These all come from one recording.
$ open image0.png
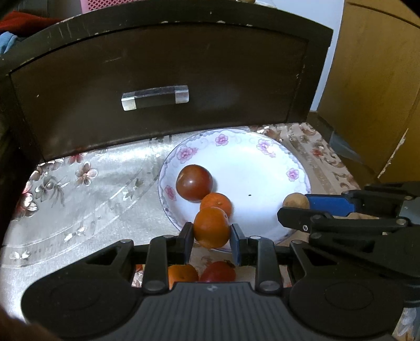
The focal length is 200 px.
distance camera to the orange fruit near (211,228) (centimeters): 13
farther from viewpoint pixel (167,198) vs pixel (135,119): pixel (135,119)
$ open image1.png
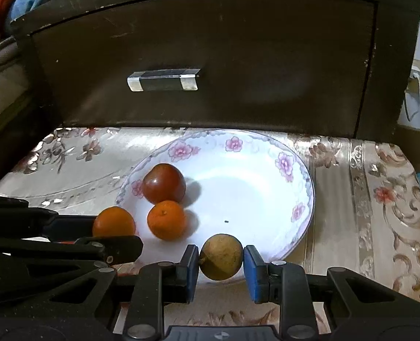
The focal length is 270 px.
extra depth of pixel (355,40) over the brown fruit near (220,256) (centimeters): 8
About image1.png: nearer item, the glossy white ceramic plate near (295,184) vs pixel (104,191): glossy white ceramic plate near (295,184)
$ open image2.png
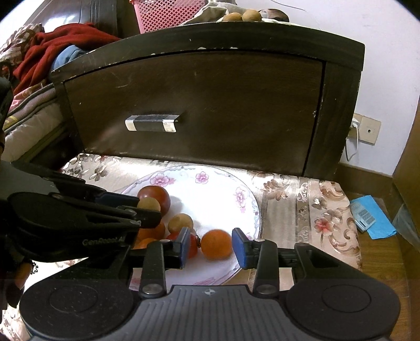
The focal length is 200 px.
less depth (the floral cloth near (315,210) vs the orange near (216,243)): orange
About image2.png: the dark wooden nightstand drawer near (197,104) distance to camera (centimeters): 24
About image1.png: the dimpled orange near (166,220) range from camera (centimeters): 22
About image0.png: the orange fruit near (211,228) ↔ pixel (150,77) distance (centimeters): 20
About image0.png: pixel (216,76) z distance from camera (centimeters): 24
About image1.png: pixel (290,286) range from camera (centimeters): 8
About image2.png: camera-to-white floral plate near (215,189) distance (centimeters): 25
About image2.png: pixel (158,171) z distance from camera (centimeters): 26
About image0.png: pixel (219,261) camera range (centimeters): 17
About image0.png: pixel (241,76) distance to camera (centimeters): 25
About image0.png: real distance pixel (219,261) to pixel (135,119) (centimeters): 22
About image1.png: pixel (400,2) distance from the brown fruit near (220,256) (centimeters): 26
